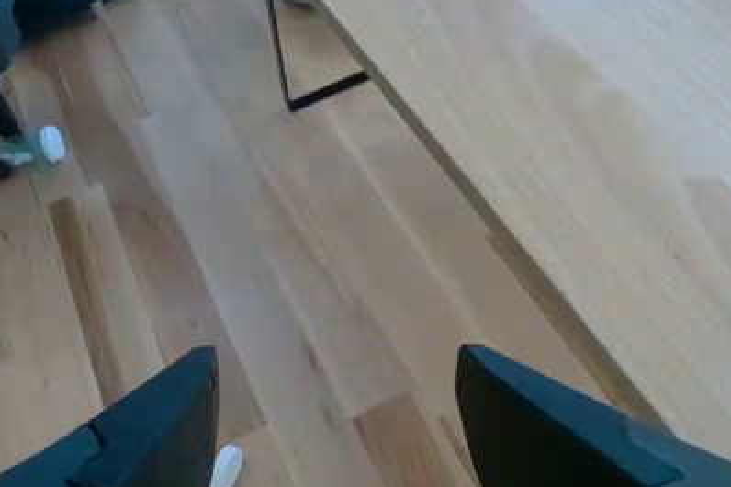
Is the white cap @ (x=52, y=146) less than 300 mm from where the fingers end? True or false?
false
